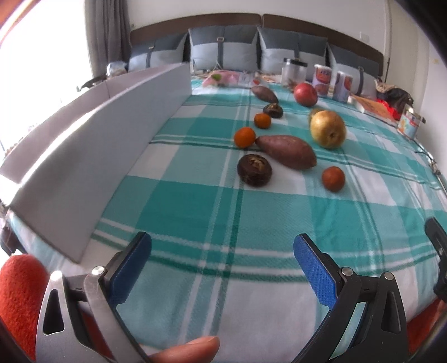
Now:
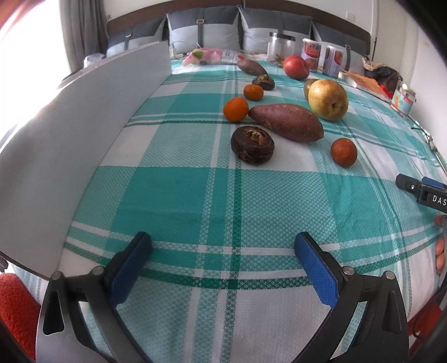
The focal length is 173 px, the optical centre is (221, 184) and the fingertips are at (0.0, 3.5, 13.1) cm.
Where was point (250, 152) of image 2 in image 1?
[251, 177]
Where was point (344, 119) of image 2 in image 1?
[342, 147]
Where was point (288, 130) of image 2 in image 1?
[286, 158]
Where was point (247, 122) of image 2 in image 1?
[254, 149]
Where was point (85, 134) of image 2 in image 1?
[118, 148]
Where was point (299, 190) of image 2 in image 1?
[288, 209]
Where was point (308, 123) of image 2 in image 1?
[302, 153]
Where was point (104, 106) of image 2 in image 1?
[134, 124]
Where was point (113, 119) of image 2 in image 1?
[140, 135]
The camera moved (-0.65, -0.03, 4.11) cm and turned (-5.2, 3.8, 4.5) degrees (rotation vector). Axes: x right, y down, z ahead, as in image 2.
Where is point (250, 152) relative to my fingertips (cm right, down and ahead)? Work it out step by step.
Match in image 1: (251, 177)
Lens distortion: small
With the camera's turn undone = (251, 177) rotated by (5.2, -3.8, -4.5) degrees = (238, 159)
Disparity in x = 238 - 250 = -12 px
Pixels from centre = 238 - 221 = 17 px
Depth = (focal length * move right - pixels from centre * move ahead) / disparity = (173 * (-0.65) - 17 * 4.11) / (-12) = (-112.45 - 69.87) / (-12) = -182.32 / (-12) = 15.2 cm
Right of the camera = (x - centre x) * depth / focal length = (250 - 221) * 15.2 / 173 = 2.5 cm
Down from the camera = (y - centre y) * depth / focal length = (152 - 184) * 15.2 / 173 = -2.8 cm
From the fingertips = (right, down, depth) - fingertips = (2.5, -2.8, 15.2) - (0.0, 3.5, 13.1) = (2.5, -6.3, 2.1) cm
Is that point where the fingertips would close? no
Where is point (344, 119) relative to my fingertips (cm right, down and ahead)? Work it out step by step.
Match in image 1: (342, 147)
Lens distortion: too large to triangulate
Depth by eye: about 22.2 cm
Right of the camera: about 20.8 cm
Down from the camera: about -11.0 cm
From the fingertips = (right, down, depth) - fingertips = (20.8, -11.0, 22.2) - (0.0, 3.5, 13.1) = (20.8, -14.5, 9.1) cm
Is that point where the fingertips would close? no
